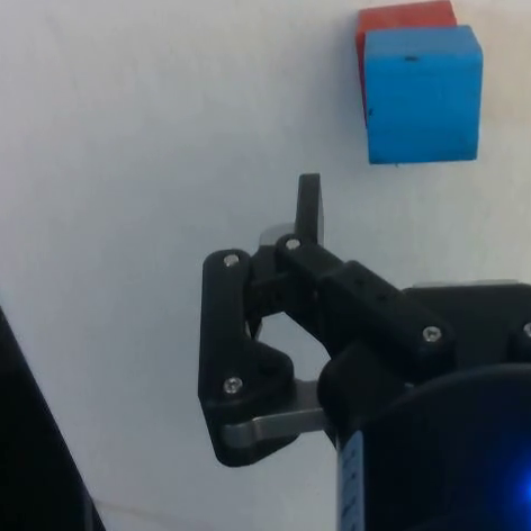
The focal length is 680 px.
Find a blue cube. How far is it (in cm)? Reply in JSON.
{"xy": [423, 72], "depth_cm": 29.0}
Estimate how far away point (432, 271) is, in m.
0.47
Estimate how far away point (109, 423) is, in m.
0.57
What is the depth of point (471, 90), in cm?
29.2
